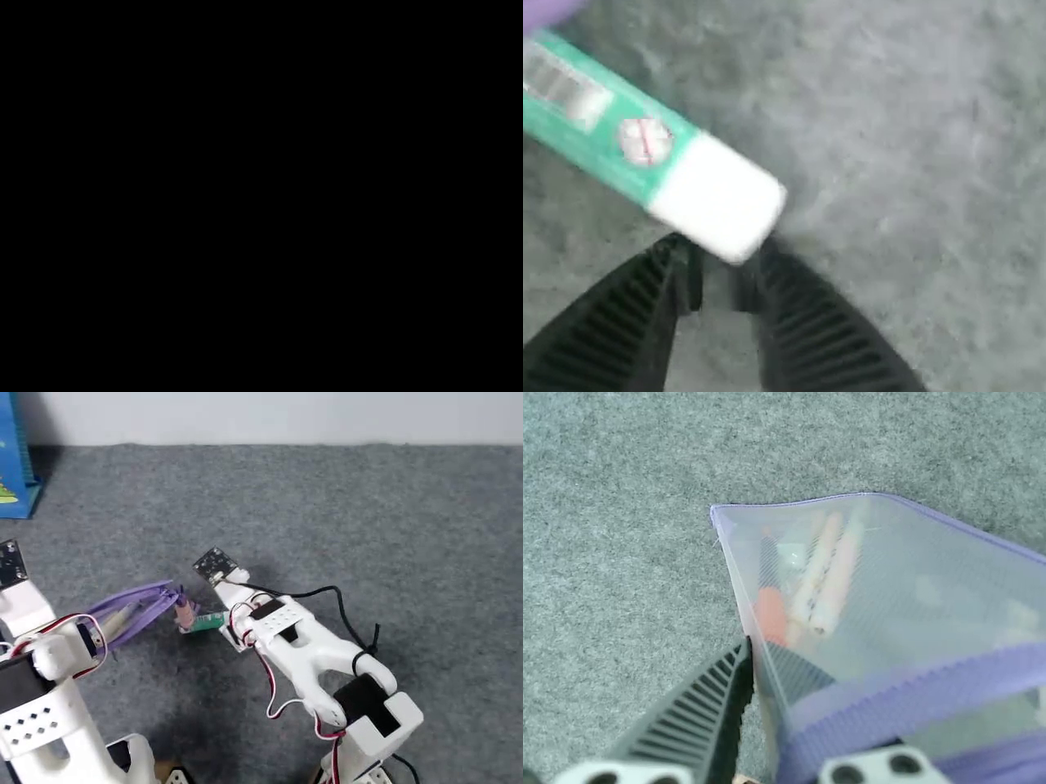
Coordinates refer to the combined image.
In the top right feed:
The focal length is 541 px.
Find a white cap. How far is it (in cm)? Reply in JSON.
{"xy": [720, 199], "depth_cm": 10.8}
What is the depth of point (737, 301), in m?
0.12
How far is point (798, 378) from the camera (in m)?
0.09
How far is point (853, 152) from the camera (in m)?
0.12
